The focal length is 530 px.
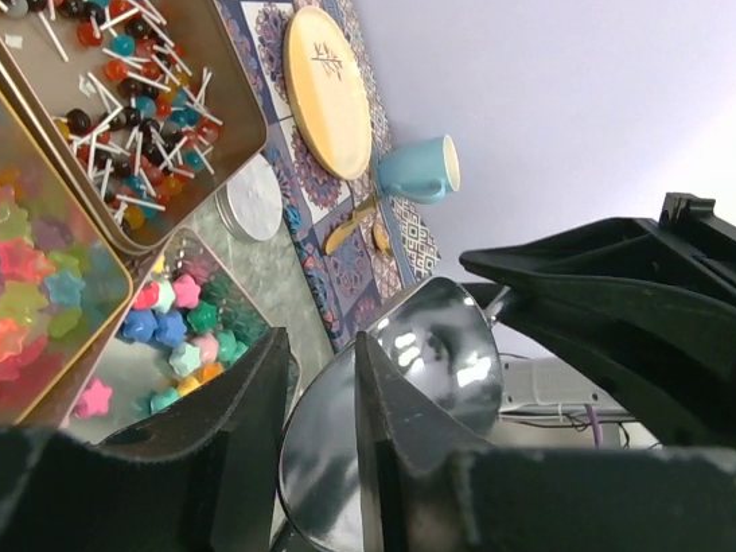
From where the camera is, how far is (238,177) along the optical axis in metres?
0.446

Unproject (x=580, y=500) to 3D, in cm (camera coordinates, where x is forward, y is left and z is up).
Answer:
(3.2, -1.3, -1.3)

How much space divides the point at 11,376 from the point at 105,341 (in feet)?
0.147

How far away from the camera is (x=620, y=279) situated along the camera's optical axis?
19.8 cm

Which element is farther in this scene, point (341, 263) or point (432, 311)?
point (341, 263)

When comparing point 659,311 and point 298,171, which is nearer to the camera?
point 659,311

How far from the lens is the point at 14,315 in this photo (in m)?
0.250

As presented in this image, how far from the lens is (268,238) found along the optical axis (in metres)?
0.476

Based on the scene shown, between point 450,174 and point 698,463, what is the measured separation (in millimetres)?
739

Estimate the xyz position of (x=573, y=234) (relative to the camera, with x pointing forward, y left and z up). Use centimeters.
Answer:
(24.3, -9.3, 1.9)

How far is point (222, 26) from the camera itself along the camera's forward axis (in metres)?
0.375

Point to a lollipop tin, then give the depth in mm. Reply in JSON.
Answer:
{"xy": [230, 116], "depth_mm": 412}

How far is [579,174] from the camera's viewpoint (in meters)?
0.811

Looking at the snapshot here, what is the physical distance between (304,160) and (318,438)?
0.473 meters

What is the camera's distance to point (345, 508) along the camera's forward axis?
14.1cm

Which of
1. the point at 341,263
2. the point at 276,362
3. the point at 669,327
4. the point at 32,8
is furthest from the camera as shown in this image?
the point at 341,263

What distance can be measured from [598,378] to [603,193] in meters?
0.676

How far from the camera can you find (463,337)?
195 mm
